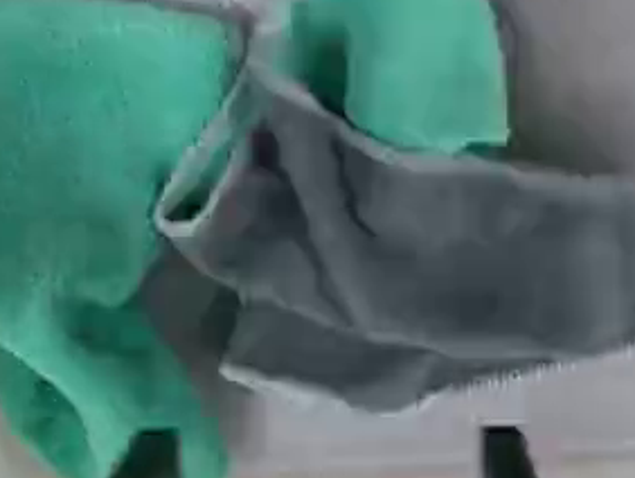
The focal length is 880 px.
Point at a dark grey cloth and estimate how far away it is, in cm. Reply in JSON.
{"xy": [397, 276], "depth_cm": 26.0}
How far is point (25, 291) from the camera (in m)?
0.251
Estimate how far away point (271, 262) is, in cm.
26.5
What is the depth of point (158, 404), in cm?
27.6
